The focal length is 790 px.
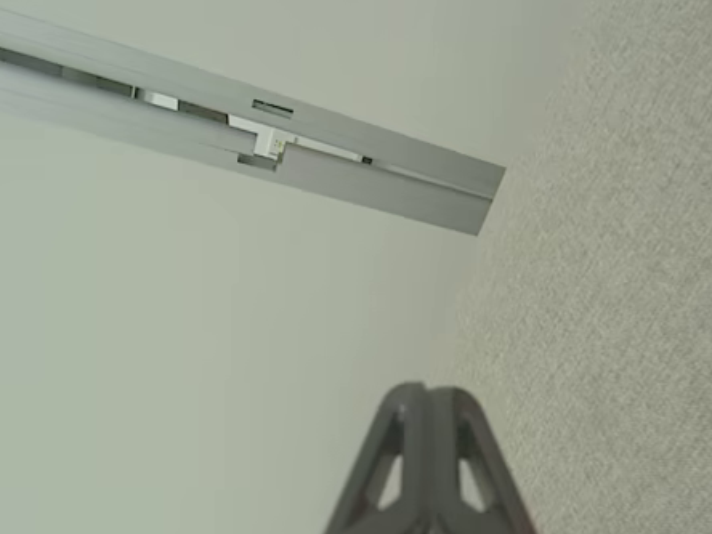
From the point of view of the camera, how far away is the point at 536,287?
1.057ft

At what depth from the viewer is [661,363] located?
224mm

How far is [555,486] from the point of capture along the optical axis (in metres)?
0.263

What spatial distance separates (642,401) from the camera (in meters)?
0.227

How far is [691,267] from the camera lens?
8.75 inches

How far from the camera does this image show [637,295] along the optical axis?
0.245 metres

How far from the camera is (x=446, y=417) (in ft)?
0.306

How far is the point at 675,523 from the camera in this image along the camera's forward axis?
0.655ft

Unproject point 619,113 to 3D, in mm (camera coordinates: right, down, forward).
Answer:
(98, -56, 294)

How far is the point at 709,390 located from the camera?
20.0cm
